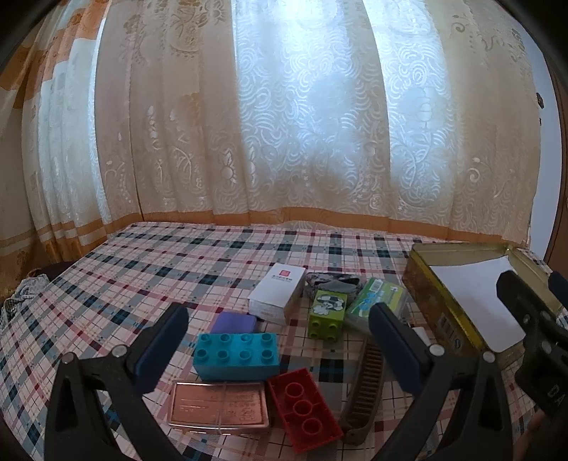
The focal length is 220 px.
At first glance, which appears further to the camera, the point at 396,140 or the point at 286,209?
the point at 286,209

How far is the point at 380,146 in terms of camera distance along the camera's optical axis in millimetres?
267

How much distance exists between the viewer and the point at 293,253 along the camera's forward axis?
0.342 meters

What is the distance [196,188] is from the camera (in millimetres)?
427

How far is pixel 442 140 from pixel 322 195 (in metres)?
0.227

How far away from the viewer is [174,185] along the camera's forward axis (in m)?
0.434

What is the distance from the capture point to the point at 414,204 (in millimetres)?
291

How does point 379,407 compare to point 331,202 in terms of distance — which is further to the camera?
point 331,202

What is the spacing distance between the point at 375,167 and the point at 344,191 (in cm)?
7.0

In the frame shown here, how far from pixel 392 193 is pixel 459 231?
17.1 centimetres

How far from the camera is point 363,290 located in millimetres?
216

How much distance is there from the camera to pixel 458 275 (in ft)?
0.757

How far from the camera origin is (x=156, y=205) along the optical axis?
0.471m

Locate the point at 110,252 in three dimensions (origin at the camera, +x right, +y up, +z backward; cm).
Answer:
(-35.9, -2.1, -36.4)

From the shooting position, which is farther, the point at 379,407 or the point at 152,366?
the point at 379,407

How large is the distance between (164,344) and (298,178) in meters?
0.325

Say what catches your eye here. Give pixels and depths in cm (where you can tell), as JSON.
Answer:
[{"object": "green case", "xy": [375, 299]}, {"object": "green brick", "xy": [327, 314], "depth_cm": 18.2}, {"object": "plaid tablecloth", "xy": [178, 259], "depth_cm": 33.5}, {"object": "teal brick", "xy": [236, 356], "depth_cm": 13.7}, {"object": "red brick", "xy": [302, 408], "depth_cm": 11.5}, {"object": "white box", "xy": [277, 294], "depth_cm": 21.8}]

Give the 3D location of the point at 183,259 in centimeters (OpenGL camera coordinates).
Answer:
(-15.8, -2.7, -33.7)
